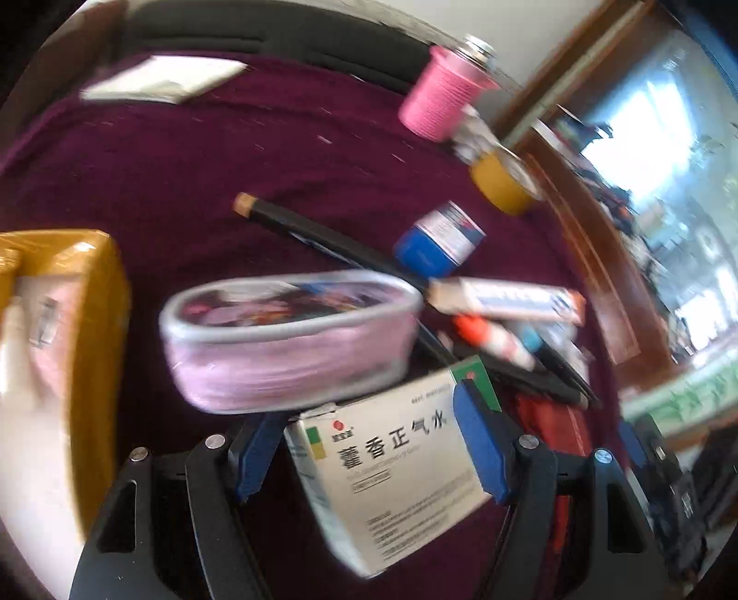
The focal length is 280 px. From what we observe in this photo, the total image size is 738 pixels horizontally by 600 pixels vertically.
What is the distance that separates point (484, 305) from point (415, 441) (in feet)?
0.41

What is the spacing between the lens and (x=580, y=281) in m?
0.39

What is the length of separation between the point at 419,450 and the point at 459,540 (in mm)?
98

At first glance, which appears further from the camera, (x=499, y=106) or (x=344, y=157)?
(x=499, y=106)

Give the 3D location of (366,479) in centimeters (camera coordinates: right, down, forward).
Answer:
(-0.1, 5.9, 8.8)

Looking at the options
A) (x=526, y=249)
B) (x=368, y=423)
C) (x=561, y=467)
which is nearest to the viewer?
(x=561, y=467)

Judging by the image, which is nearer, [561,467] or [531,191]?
[561,467]

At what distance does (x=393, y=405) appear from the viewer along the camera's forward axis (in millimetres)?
102

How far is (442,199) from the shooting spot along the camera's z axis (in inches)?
11.26

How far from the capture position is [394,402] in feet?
0.34

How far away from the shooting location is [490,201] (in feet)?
1.15

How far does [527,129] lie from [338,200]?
1394mm

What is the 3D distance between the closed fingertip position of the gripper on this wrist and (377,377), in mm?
31

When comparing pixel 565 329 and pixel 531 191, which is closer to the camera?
pixel 565 329

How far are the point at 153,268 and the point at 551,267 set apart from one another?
45.7cm

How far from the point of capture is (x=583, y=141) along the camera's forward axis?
0.78 metres

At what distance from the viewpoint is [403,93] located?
1.02 m

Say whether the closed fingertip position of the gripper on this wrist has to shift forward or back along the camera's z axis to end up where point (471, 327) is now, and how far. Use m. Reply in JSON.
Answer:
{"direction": "forward", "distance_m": 0.056}

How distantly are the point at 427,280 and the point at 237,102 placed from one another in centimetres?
28.2

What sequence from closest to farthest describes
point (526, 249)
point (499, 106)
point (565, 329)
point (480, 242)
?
point (565, 329)
point (480, 242)
point (526, 249)
point (499, 106)

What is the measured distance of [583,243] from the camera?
77.9 centimetres

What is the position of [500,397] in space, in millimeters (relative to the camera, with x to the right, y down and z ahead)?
(99, 64, 193)

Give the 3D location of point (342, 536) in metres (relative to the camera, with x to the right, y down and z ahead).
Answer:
(-0.010, 0.079, 0.077)

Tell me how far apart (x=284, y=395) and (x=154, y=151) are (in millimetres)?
230

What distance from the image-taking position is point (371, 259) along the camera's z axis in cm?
18.0

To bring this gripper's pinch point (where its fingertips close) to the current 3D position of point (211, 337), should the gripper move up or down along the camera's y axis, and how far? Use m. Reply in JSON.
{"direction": "up", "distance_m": 0.028}

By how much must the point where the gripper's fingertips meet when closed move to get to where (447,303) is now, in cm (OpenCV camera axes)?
(5.5, -4.2, 6.7)
